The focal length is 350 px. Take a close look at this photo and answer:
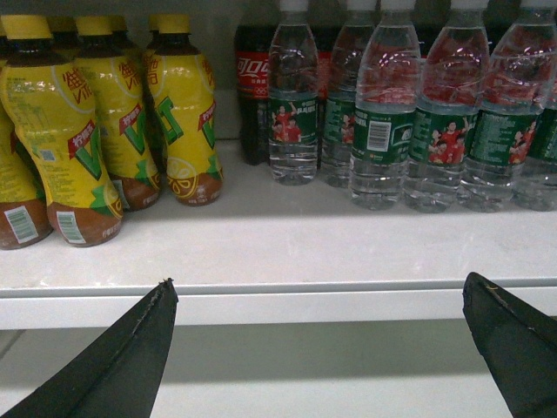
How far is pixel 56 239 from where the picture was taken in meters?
0.36

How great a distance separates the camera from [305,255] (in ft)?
1.13

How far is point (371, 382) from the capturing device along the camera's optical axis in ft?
1.61

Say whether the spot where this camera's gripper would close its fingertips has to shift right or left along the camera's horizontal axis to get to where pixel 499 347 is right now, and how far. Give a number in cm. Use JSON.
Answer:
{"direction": "right", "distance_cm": 4.5}

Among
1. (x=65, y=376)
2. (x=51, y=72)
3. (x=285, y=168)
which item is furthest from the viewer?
(x=285, y=168)

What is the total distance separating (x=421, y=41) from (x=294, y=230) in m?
0.26

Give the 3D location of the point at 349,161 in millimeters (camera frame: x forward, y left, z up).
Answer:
(443, -81, 72)

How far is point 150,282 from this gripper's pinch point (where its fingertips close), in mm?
249

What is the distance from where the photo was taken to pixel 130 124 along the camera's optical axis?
36.9 cm

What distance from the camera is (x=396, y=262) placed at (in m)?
0.33

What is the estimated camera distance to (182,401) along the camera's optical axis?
47.2cm

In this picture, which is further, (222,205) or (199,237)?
(222,205)

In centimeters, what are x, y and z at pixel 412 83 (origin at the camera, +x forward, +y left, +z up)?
(34.7, -12.7, 13.5)

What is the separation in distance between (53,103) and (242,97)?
0.25m

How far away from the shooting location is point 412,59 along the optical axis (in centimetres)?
34.1

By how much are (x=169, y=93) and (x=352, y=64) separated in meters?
0.20

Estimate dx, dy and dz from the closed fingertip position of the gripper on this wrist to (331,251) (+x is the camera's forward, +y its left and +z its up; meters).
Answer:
(0.250, -0.037, -0.010)

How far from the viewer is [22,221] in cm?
34.2

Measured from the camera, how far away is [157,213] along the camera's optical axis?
0.41 metres

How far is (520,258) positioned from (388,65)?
0.23m

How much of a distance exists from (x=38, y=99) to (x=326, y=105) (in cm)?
29.6

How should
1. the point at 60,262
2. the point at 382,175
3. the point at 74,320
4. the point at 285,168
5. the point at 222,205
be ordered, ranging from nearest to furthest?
the point at 74,320
the point at 60,262
the point at 382,175
the point at 222,205
the point at 285,168

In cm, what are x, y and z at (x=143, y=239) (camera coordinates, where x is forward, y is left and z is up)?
(36.7, 14.8, -2.3)

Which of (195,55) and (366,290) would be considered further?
(195,55)

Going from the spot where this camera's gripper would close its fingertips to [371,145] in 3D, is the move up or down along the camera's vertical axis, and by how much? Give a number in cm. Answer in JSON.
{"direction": "up", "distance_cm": 10.1}

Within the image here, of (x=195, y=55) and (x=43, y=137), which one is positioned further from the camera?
(x=195, y=55)

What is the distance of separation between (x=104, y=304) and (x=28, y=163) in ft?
0.53
